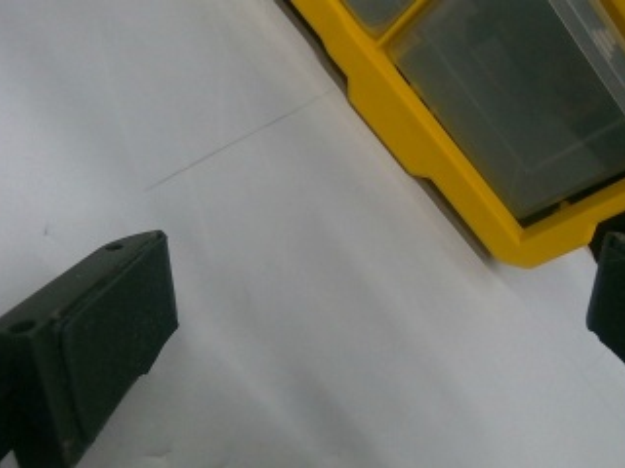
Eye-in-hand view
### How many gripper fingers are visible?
Two gripper fingers are visible.

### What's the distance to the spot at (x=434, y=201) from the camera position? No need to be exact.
Depth: 0.22 metres.

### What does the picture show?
A yellow-framed case with clear panels sits on a pale surface, with dark gripper fingers at the left and right edges.

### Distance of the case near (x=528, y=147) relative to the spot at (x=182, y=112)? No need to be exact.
I get 0.15 metres.

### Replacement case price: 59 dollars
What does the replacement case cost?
The replacement case costs 59 dollars.

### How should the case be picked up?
Grip the rigid frame and keep it level.

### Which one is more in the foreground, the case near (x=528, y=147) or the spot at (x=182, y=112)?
The spot at (x=182, y=112) is nearer.

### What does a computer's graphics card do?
It processes and renders images for the display.

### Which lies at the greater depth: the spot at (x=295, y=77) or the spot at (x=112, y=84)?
That's the spot at (x=295, y=77).

